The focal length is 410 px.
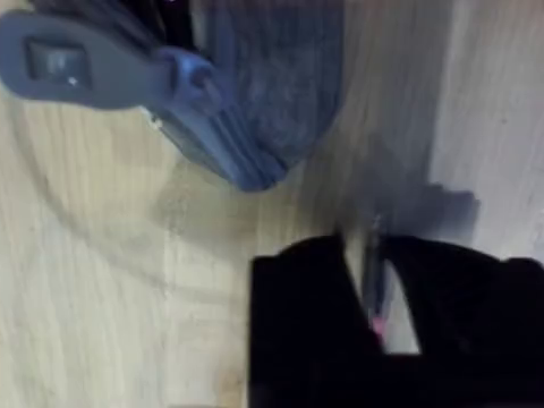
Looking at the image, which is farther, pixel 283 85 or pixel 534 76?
pixel 534 76

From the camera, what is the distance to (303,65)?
12.6 cm

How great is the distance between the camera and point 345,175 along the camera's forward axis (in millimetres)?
192

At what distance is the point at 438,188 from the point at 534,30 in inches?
2.90

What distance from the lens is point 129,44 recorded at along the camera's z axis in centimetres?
7.8

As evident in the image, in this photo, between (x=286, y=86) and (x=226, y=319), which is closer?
(x=286, y=86)

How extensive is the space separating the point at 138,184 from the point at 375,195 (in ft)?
0.369

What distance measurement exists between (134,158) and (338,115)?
95 millimetres

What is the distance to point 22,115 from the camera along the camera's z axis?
0.604 ft

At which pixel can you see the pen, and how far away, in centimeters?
[373, 266], 20.7 centimeters

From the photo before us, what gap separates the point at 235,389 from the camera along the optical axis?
9.58 inches

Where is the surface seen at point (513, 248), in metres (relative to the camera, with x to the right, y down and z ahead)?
(0.120, 0.022, 0.205)

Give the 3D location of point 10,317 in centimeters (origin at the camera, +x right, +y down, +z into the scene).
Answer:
(-14.5, 6.3, 22.8)

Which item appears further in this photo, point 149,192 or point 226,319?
point 226,319

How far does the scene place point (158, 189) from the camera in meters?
0.197

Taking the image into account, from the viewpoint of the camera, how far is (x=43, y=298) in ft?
0.728

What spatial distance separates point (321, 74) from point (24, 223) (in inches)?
6.47

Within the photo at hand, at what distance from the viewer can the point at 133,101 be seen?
8.2 centimetres
